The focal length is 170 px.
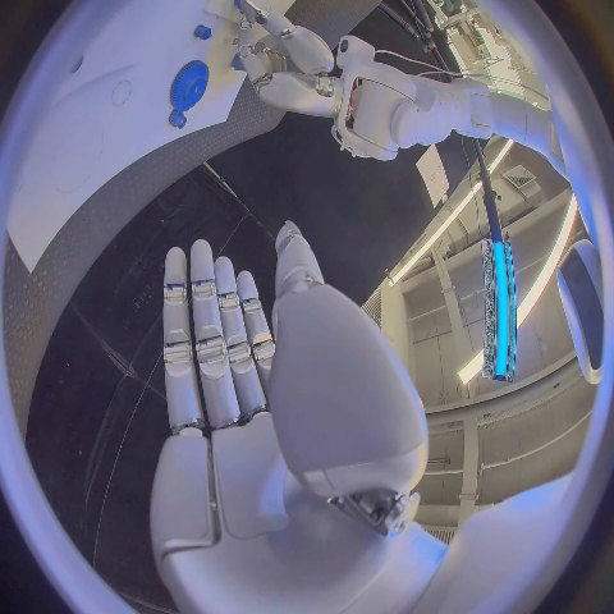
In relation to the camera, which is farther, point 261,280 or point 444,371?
point 444,371

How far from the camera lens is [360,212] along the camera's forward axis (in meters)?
0.988

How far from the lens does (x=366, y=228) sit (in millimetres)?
1039

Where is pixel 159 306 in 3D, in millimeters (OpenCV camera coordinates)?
(-596, 0, 574)

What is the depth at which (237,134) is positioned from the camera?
364 millimetres

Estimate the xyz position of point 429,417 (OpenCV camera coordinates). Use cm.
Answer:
(136.3, 95.5, 139.7)

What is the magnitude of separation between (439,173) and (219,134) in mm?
1334

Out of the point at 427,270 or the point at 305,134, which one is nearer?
the point at 305,134

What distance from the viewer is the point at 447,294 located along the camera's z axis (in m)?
1.958

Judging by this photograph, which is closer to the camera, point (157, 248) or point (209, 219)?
point (157, 248)

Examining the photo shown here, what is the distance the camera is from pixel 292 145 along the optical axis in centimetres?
78.4

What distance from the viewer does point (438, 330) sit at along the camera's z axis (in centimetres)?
228.2

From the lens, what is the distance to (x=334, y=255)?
111.1 cm

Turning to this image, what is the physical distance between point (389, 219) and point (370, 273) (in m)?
0.339

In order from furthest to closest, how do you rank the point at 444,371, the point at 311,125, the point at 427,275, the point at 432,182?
1. the point at 427,275
2. the point at 444,371
3. the point at 432,182
4. the point at 311,125

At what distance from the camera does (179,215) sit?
2.106ft

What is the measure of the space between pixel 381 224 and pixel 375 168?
30.0 centimetres

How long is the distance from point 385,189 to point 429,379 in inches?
96.80

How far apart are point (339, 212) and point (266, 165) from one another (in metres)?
0.487

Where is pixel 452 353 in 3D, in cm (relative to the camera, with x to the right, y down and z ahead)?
(234.4, 59.1, 203.8)

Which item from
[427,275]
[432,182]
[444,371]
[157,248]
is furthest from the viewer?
[427,275]

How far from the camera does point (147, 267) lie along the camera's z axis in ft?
1.791

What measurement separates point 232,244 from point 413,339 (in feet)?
9.504
